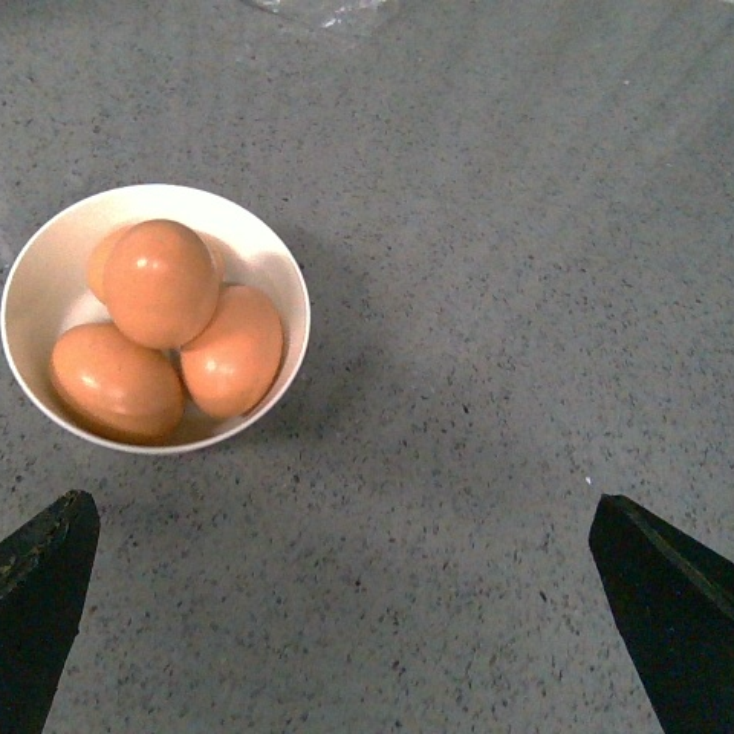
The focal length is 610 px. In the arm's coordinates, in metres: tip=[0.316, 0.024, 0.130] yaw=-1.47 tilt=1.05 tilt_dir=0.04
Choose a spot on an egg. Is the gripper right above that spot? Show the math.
Egg: at (231, 363)
Going straight down, the gripper lands at: (253, 631)
Gap right in the image ≈ -0.016 m
Gap up in the image ≈ 0.089 m
Image right, in the arm's axes = (cos(yaw), sin(yaw)) = (cos(-1.47), sin(-1.47)) = (0.101, -0.995)
Image up, in the arm's axes = (-sin(yaw), cos(yaw)) = (0.995, 0.101)
Move = gap right × image right + gap up × image up = -0.016 × (0.101, -0.995) + 0.089 × (0.995, 0.101) = (0.087, 0.025) m
Target = tip + move = (0.316, 0.024) + (0.087, 0.025) = (0.403, 0.049) m
Distance to move = √(0.087² + 0.025²) = 0.091 m
Lined up (within 0.02 m)? 0.091 ≥ 0.02, so no
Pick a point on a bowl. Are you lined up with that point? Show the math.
Bowl: at (48, 298)
Going straight down, the gripper lands at: (253, 631)
Gap right in the image ≈ -0.093 m
Gap up in the image ≈ 0.119 m
Image right, in the arm's axes = (cos(yaw), sin(yaw)) = (cos(-1.47), sin(-1.47)) = (0.101, -0.995)
Image up, in the arm's axes = (-sin(yaw), cos(yaw)) = (0.995, 0.101)
Move = gap right × image right + gap up × image up = -0.093 × (0.101, -0.995) + 0.119 × (0.995, 0.101) = (0.109, 0.105) m
Target = tip + move = (0.316, 0.024) + (0.109, 0.105) = (0.425, 0.129) m
Distance to move = √(0.109² + 0.105²) = 0.151 m
Lined up (within 0.02 m)? 0.151 ≥ 0.02, so no
